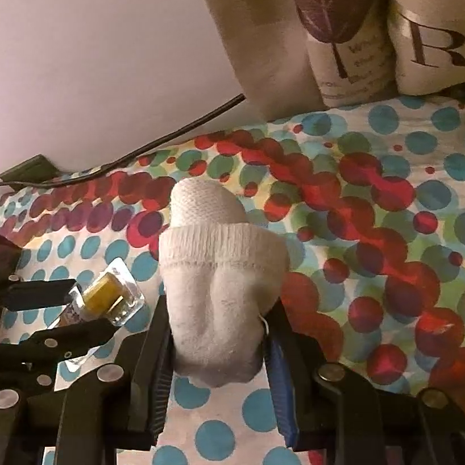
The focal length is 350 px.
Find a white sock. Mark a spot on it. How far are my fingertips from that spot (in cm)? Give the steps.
Where the fingertips would meet: at (220, 313), depth ≈ 12.9 cm
White sock: at (222, 266), depth ≈ 10.0 cm
Forward = object depth - fingertip depth = 10.0 - 12.9 = -2.9 cm
Right of the fingertips ≈ 0.0 cm
Down from the fingertips ≈ -2.3 cm
Straight-line distance = √(forward² + right² + down²) = √((-2.9)² + 0.0² + (-2.3)²) = 3.7 cm
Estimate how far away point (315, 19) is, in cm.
17.4
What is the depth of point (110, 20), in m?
0.231
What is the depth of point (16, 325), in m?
0.280
